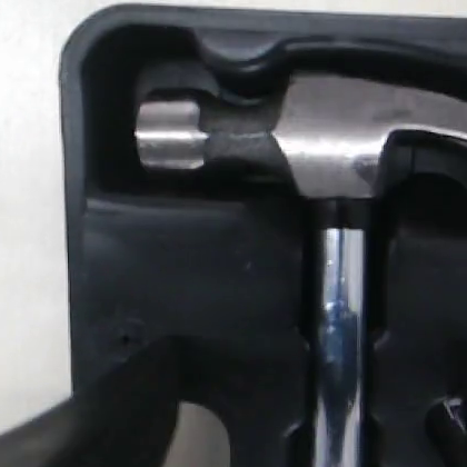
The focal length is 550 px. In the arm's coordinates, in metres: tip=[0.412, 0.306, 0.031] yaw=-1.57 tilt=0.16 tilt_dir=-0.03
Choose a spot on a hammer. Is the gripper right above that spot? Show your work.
Hammer: at (337, 167)
Going straight down, the gripper lands at: (315, 392)
Gap right in the image: about 0.003 m
Gap up in the image: about 0.050 m
Image right, in the arm's axes = (cos(yaw), sin(yaw)) = (cos(-1.57), sin(-1.57)) = (0.001, -1.000)
Image up, in the arm's axes = (-sin(yaw), cos(yaw)) = (1.000, 0.001)
Move = gap right * image right + gap up * image up = 0.003 * (0.001, -1.000) + 0.050 * (1.000, 0.001) = (0.050, -0.003) m
Target = tip + move = (0.412, 0.306) + (0.050, -0.003) = (0.462, 0.303) m
Length of the move = sqrt(0.050^2 + (-0.003)^2) = 0.050 m
Lined up (within 0.02 m)? 0.050 >= 0.02, so no
